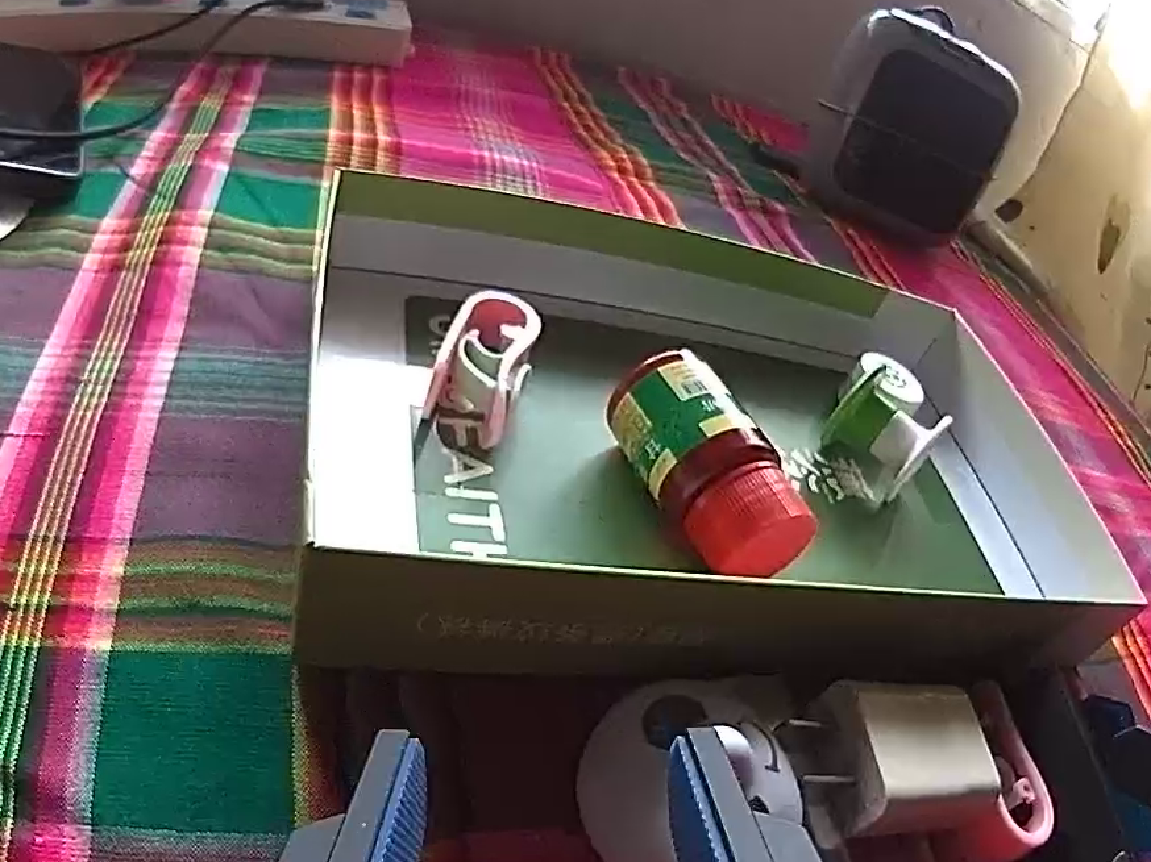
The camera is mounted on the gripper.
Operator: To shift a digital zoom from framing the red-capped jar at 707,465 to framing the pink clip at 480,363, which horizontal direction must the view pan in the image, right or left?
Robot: left
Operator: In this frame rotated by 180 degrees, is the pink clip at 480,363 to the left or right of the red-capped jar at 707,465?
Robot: right
